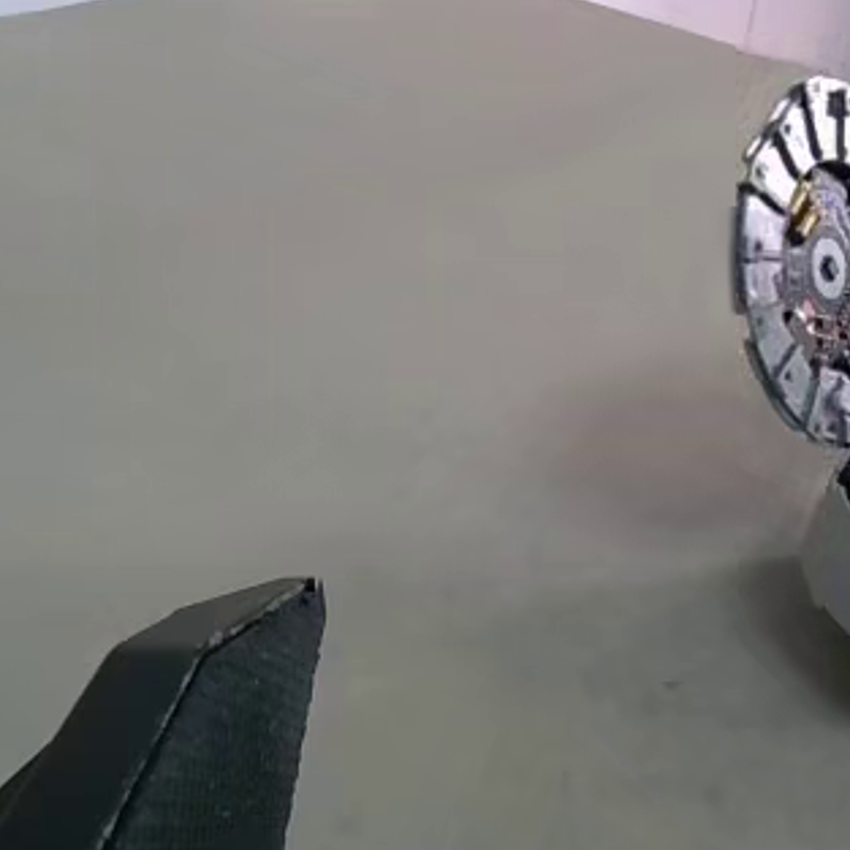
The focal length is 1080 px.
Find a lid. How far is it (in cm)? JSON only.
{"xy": [829, 272], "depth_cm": 24.9}
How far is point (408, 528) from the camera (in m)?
0.282
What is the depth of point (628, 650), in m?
0.259
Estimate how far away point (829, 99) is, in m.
0.241
